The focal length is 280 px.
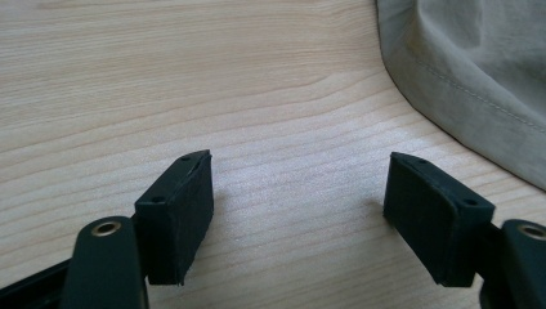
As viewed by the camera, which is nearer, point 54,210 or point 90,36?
point 54,210

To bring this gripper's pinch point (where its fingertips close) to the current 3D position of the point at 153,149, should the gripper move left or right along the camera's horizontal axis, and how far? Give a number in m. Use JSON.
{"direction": "left", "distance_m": 0.060}

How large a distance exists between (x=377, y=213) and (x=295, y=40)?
3.98 inches

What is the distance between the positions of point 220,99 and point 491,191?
0.400 feet

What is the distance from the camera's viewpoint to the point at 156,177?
11.3 centimetres

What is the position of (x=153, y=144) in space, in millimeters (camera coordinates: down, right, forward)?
(-4, -51, 120)

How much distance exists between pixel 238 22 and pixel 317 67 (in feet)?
0.183

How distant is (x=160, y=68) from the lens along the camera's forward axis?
0.142 metres

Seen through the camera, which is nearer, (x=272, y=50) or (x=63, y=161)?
(x=63, y=161)

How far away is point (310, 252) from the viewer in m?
0.100

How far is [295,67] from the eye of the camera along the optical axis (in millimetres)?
144

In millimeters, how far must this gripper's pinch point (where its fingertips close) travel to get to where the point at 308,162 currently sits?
8

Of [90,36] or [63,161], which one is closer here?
[63,161]

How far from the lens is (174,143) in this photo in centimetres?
12.1

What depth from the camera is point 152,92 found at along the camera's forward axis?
0.442 feet

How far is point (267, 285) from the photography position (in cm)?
9.5

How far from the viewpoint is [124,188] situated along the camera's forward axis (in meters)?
0.110

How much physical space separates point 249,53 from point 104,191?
0.312ft

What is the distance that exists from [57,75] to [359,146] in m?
0.151

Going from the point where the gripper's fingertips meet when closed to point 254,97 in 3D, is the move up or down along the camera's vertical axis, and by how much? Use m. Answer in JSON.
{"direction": "up", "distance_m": 0.035}

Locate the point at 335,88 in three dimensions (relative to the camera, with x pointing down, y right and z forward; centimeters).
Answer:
(-3.3, 3.1, 13.7)

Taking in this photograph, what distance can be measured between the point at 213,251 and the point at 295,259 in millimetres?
30

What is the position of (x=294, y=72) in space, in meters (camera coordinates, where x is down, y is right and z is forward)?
(-0.042, 0.011, 0.142)

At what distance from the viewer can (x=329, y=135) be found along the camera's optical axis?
124 millimetres

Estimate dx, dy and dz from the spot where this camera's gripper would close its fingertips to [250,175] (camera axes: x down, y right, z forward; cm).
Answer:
(0.1, -1.9, 0.1)
